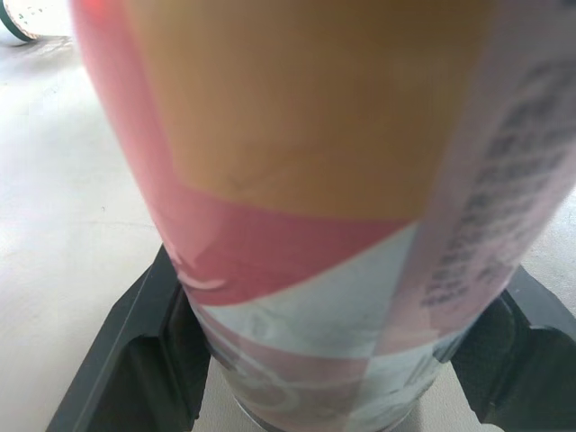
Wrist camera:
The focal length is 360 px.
The spot at (126, 49) is how far from the spot at (41, 256)? (in cm)
about 10.4 cm
So how far away from us is the spot at (20, 231) in this picture? (in cm)
about 12.4 cm
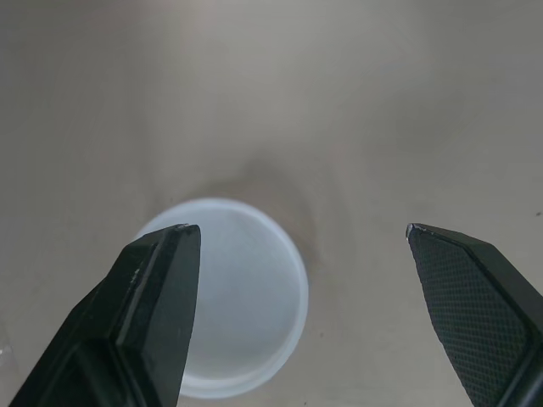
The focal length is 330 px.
The spot at (361, 248) is how far from the spot at (181, 116)? (in cm)
about 7.9 cm
So how far away from us is the spot at (411, 263) in this picture? (in cm)
about 10.2 cm
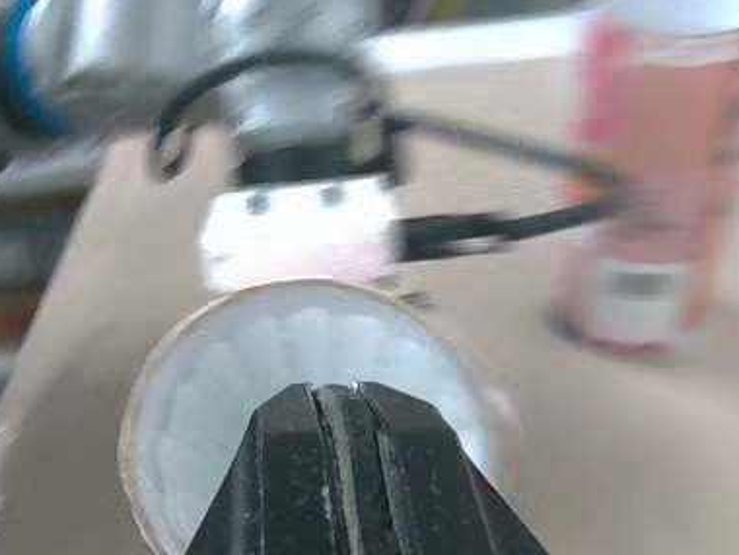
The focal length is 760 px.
The spot at (131, 6) is how far from the spot at (140, 513)? (in cm)
about 21.2 cm
So how far away from us is the spot at (140, 513) in this picture? (in cm)
about 13.0 cm
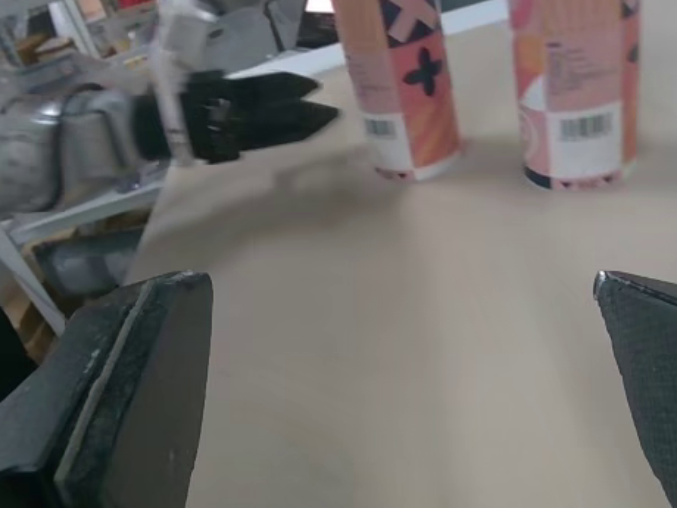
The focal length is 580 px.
The spot at (53, 170) is how far from the spot at (403, 87)? (in cm)
about 24.9 cm
So how far away from us is the spot at (405, 59) in this picture? (in cm)
about 34.9 cm
